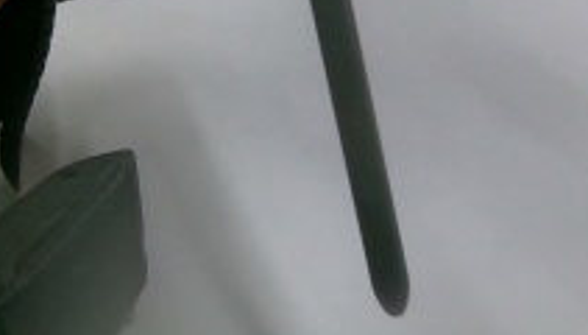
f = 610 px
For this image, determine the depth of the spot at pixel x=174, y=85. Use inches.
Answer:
14.4
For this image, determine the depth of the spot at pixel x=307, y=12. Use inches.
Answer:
15.7
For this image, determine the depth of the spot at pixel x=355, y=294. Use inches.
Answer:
8.8
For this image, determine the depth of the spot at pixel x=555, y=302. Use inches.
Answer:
7.9
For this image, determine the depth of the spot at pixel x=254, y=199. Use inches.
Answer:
10.8
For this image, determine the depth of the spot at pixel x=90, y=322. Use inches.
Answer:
3.2
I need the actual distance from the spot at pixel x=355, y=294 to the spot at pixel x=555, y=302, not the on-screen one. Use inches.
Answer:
2.8
